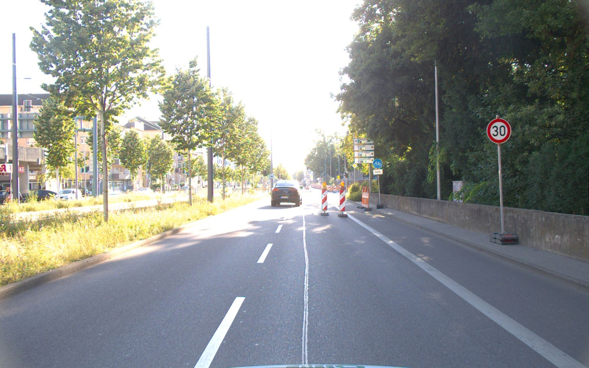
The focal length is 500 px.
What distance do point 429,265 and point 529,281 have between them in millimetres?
1909

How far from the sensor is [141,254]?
10.9 m

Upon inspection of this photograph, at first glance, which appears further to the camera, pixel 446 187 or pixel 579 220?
pixel 446 187

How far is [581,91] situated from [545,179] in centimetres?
266

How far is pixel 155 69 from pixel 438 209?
11.6 metres

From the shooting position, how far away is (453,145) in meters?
17.3

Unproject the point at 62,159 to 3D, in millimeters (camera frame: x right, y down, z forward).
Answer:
(-15746, -1329, 32922)

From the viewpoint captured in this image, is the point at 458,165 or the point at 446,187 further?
the point at 446,187

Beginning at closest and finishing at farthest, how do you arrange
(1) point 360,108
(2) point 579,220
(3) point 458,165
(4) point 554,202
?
(2) point 579,220 → (4) point 554,202 → (3) point 458,165 → (1) point 360,108

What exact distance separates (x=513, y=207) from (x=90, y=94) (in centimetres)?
1220

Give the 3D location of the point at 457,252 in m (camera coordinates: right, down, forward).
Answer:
(3.65, 1.56, 11.41)

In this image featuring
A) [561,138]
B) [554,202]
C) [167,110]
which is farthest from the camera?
[167,110]

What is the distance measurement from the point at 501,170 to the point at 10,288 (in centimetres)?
1297

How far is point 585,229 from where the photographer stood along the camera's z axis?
9.14 m

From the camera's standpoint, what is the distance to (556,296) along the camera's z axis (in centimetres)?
693

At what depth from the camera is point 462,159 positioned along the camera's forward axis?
18.3 metres

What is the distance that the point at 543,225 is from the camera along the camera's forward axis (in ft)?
35.1

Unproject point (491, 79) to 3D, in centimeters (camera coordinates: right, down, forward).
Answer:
(599, -303, 1545)

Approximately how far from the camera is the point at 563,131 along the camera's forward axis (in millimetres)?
13172

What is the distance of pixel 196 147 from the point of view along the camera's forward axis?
75.9 feet

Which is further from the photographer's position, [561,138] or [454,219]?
[454,219]

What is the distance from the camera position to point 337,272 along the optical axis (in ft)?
28.6

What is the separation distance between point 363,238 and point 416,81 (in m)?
12.0
